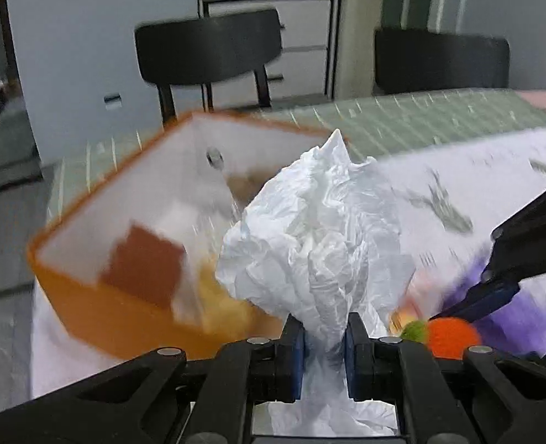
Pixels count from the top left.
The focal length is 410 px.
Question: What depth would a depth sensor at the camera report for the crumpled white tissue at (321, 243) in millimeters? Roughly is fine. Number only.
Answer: 136

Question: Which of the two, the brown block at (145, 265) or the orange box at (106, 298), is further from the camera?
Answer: brown block

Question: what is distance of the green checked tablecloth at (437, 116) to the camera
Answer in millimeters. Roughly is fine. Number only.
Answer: 758

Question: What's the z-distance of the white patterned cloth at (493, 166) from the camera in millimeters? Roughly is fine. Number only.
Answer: 616

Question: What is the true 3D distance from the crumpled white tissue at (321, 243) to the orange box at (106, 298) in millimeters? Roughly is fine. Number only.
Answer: 198

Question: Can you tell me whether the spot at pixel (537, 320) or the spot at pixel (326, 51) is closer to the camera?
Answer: spot at pixel (537, 320)

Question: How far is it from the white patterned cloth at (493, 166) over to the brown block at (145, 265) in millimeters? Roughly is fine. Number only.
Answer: 564

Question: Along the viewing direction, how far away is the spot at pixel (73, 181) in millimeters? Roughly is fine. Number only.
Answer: 581

